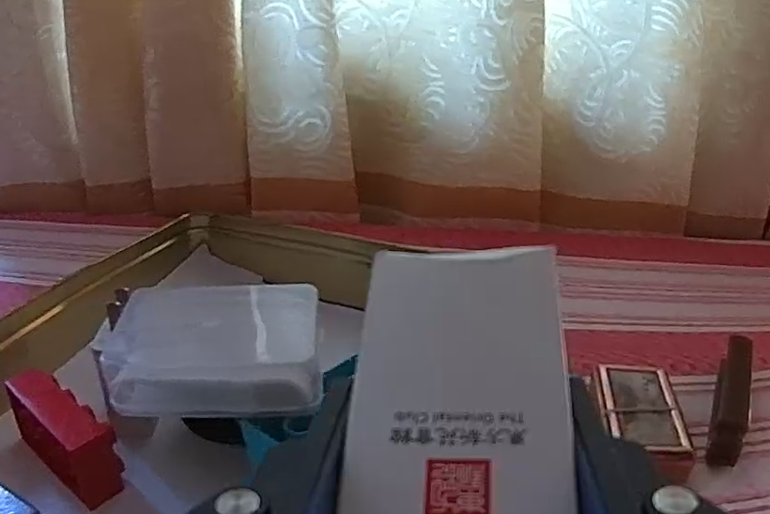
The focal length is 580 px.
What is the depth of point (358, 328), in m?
0.326
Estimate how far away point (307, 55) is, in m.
0.417
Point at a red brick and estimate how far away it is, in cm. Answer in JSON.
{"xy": [64, 438], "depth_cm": 16.6}
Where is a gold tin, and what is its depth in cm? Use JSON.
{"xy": [3, 334], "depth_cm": 20.2}
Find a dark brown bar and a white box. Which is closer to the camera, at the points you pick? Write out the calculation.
Dark brown bar: at (732, 400), depth ≈ 25.5 cm
White box: at (463, 433), depth ≈ 9.6 cm
Comparison: 9.6 < 25.5
Closer to the camera: white box
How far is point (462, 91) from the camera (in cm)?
45.4
